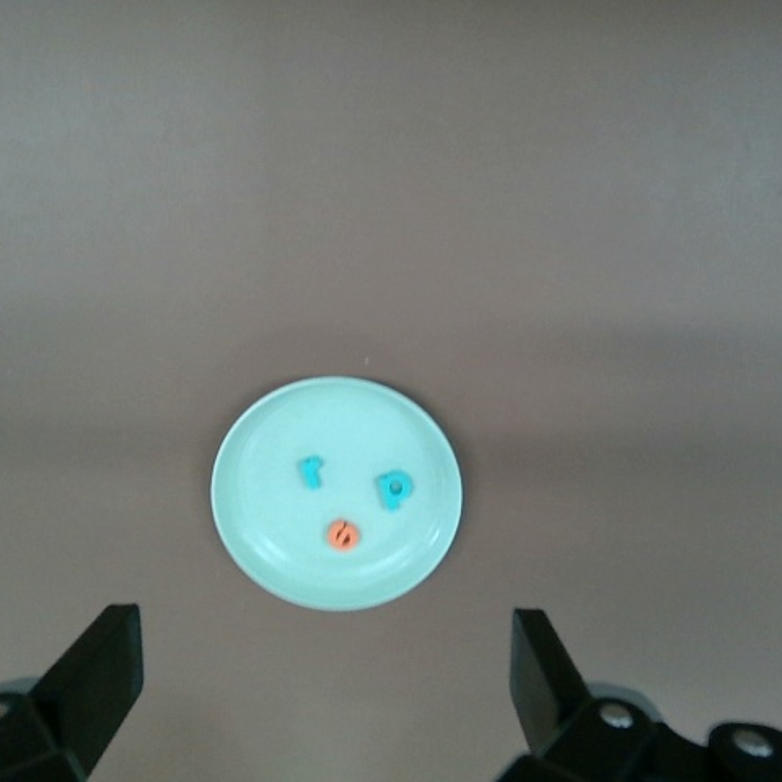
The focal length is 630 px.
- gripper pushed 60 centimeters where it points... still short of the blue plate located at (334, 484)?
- Nope
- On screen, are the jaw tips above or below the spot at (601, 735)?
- Above
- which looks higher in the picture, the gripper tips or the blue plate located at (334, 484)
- The blue plate located at (334, 484)
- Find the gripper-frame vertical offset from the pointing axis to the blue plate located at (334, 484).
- Down 5.5 centimeters
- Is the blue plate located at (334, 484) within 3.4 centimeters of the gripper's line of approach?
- Nope
